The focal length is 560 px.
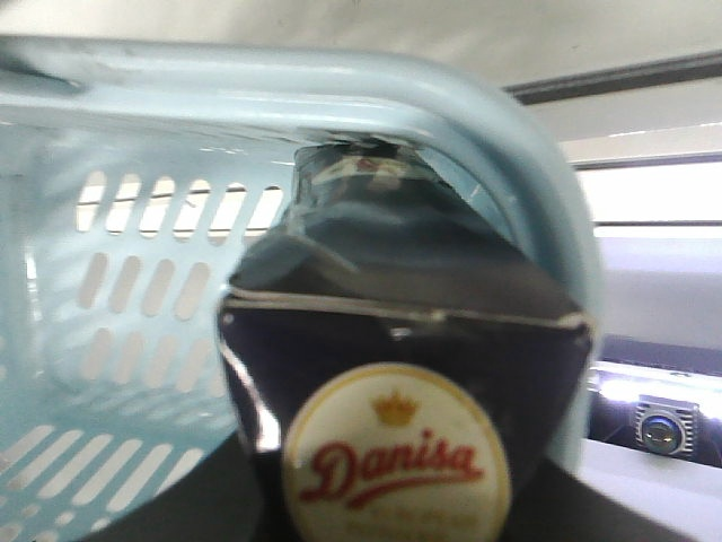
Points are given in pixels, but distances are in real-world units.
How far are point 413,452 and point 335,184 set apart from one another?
6.7 cm

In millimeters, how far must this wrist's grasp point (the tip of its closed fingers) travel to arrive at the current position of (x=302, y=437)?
45

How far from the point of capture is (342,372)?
2.80 inches

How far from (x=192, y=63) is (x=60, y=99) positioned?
0.038 metres

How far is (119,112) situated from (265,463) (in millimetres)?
88

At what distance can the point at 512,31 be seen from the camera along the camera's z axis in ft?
0.662

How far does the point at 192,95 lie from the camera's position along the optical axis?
0.385 feet

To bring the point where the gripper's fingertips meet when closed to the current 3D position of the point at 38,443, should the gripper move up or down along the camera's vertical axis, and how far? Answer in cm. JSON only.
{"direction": "down", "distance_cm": 6.7}

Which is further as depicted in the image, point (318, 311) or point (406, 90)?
point (406, 90)

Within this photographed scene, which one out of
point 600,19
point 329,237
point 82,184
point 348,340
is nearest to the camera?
point 348,340

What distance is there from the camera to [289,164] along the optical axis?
249 mm

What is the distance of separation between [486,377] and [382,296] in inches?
0.65

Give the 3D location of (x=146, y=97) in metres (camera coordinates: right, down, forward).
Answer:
(-0.047, -0.034, 0.122)

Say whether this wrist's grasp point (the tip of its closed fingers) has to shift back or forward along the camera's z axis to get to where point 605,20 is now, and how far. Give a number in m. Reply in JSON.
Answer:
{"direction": "forward", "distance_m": 0.060}

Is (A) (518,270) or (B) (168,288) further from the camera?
(B) (168,288)

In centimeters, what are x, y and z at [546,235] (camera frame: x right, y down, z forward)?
(3.6, -0.3, 10.9)

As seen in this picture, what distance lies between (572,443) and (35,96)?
0.444 feet

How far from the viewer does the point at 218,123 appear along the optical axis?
12.2 cm

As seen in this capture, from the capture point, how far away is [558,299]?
76 mm

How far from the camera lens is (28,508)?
0.814ft

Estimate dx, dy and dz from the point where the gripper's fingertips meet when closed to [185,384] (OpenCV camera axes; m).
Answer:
(-0.091, 0.038, 0.169)

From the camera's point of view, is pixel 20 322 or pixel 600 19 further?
pixel 20 322

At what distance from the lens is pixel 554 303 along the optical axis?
0.245 ft

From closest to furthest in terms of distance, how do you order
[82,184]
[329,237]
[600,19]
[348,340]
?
[348,340]
[329,237]
[600,19]
[82,184]

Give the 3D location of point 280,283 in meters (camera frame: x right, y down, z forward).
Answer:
(-0.011, 0.004, 0.075)

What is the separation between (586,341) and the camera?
7.2 centimetres
